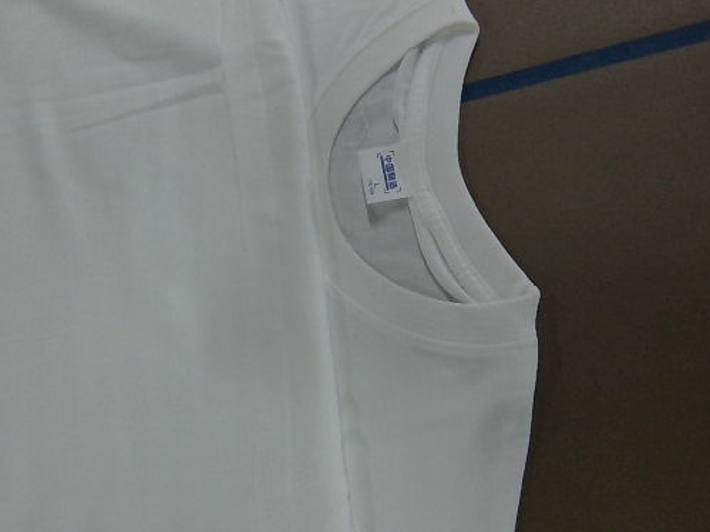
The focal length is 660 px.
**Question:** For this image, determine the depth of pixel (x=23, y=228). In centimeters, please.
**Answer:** 42.0 cm

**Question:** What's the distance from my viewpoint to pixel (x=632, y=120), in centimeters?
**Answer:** 32.1 cm

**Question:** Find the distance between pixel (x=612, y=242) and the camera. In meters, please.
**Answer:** 0.314 m

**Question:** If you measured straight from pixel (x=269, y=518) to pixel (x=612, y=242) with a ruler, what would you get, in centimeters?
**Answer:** 22.1 cm

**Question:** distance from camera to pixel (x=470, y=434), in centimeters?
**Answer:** 31.7 cm

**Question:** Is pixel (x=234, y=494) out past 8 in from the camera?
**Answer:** yes

